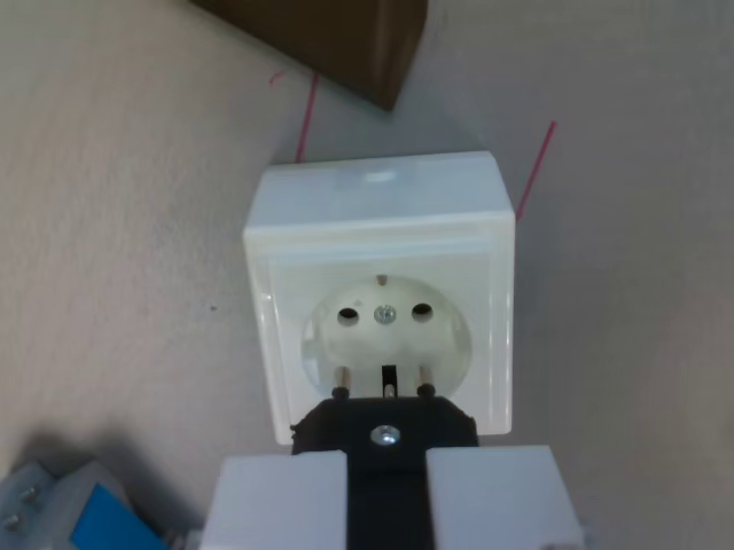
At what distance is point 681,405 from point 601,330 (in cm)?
4.0

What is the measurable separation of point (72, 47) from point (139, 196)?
0.134 ft

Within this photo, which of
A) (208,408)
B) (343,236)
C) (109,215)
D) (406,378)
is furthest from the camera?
(208,408)

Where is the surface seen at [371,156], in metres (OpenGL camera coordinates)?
(0.000, 0.034, -0.188)

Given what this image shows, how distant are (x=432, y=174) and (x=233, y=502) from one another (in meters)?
0.097

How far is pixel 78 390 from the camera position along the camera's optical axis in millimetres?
223

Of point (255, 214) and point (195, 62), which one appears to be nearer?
point (255, 214)

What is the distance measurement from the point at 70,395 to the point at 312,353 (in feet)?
0.344

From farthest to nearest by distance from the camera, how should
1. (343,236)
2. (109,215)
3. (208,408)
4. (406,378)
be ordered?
1. (208,408)
2. (109,215)
3. (406,378)
4. (343,236)

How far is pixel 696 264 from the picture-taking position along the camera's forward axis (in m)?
0.202

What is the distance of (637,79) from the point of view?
17.9 centimetres

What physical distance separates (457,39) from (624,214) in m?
0.068

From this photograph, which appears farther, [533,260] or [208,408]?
[208,408]

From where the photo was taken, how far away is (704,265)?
0.202 m

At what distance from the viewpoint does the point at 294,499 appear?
100mm

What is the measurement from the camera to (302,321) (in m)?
0.155

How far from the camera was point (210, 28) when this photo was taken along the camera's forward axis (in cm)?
17.4

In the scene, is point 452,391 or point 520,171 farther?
point 520,171

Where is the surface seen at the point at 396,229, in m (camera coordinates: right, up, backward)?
(0.006, 0.011, -0.147)

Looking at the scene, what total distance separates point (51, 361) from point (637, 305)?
0.590 ft

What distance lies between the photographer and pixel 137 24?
0.570ft

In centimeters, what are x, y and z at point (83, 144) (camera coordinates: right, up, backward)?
(-7.7, 3.6, -18.7)

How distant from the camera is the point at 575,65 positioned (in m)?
0.177
